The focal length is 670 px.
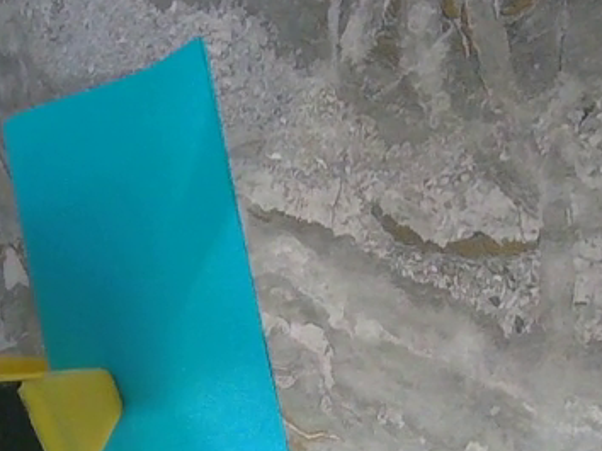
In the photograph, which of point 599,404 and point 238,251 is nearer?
point 599,404

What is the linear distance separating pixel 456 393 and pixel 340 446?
39mm

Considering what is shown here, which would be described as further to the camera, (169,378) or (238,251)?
(169,378)

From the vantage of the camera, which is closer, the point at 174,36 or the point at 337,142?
the point at 337,142

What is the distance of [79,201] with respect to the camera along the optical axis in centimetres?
23.9

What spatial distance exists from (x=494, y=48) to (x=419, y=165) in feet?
0.09

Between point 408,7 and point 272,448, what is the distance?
12.0 cm

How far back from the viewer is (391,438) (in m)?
0.15

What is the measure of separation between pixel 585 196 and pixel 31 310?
8.98 inches

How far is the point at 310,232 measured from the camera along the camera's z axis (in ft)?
0.55

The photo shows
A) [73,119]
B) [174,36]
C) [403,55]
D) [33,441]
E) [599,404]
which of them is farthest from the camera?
[73,119]

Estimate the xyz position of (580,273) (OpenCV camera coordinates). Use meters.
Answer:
(0.052, 0.009, 0.121)

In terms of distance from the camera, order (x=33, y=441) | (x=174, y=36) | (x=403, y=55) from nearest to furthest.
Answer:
(x=403, y=55) < (x=33, y=441) < (x=174, y=36)

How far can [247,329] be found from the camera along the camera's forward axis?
185mm

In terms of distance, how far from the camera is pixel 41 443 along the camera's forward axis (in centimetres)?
17.6

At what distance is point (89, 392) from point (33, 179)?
10.0 cm

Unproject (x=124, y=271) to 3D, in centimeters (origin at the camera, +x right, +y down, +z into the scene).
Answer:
(-5.8, 1.6, 22.3)

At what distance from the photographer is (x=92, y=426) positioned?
19.4 cm

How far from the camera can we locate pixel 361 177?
0.15m

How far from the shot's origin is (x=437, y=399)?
5.71 inches

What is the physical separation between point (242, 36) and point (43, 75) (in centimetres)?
10.7

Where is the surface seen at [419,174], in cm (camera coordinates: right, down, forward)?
(2.6, -1.1, 14.4)

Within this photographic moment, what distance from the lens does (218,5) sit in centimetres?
18.2
